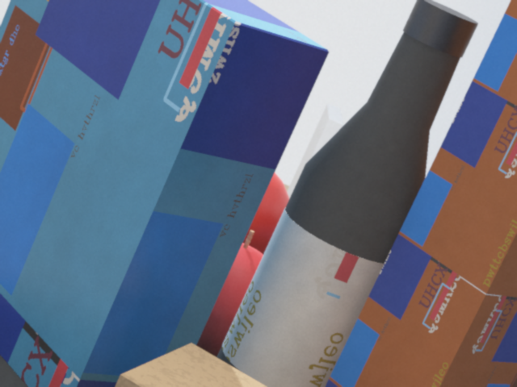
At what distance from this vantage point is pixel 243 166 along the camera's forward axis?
65.0 cm

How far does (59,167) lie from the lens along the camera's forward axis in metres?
0.686

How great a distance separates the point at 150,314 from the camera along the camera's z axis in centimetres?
65.8

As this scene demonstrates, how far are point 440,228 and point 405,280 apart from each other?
30mm

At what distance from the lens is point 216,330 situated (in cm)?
78.2

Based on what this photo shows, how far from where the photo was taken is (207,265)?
2.181 ft

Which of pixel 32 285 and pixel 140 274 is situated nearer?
pixel 140 274

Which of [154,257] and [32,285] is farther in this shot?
[32,285]

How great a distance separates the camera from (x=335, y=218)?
0.670 metres

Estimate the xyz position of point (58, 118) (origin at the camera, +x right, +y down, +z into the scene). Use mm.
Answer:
(-93, -35, 692)

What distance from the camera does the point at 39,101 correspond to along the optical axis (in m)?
0.705

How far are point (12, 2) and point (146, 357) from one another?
195 mm

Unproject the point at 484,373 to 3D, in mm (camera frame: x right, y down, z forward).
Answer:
(102, 81, 667)

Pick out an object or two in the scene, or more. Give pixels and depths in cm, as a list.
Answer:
- bottle (346, 214): 66.9 cm

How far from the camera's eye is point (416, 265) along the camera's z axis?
0.664m

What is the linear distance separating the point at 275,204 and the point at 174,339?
28.2cm

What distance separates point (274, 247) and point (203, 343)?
117 mm
